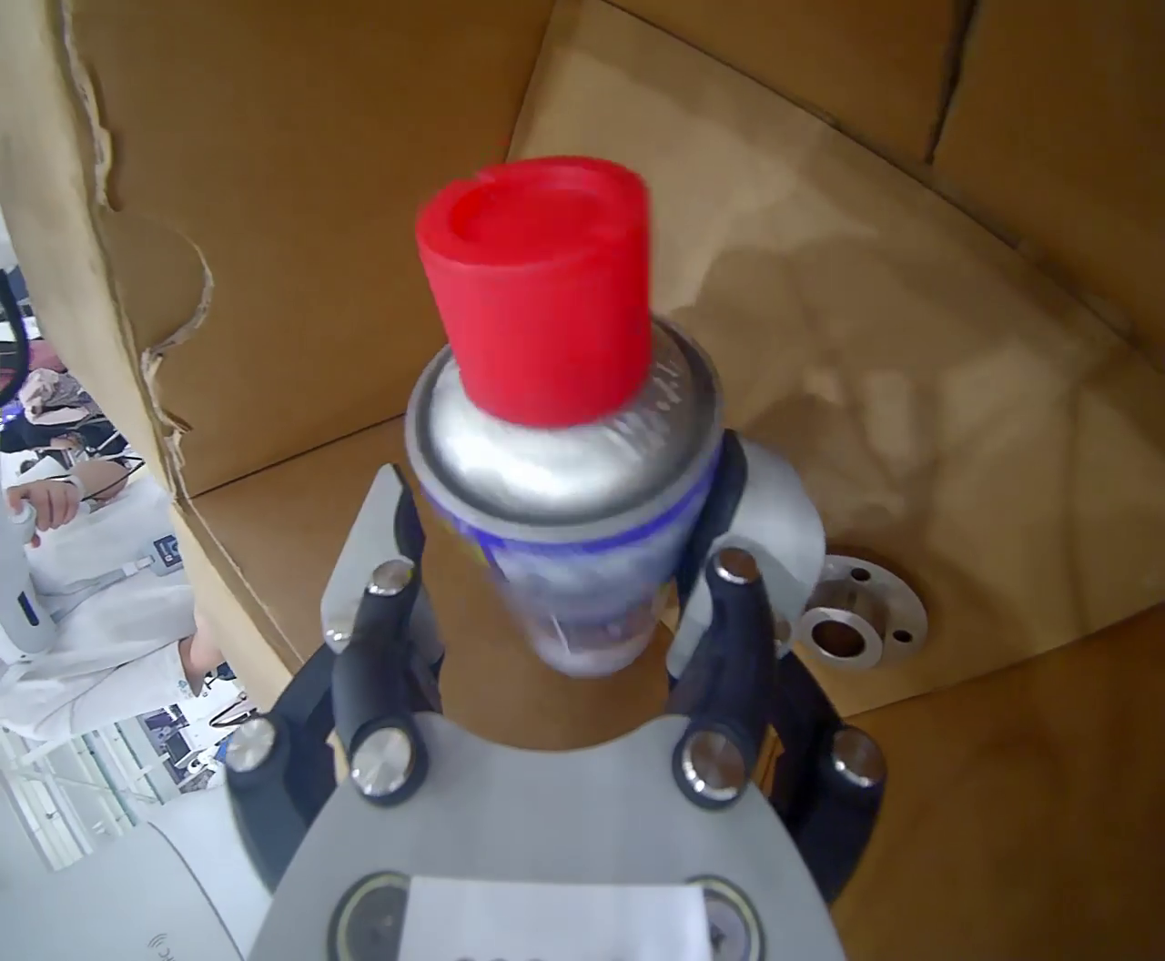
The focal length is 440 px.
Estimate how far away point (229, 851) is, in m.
0.33
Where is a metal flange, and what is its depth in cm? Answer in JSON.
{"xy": [856, 627], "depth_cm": 15.7}
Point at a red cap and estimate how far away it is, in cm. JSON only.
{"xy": [537, 281], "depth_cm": 5.5}
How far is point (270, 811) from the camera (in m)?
0.06
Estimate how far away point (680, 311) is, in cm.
16.8
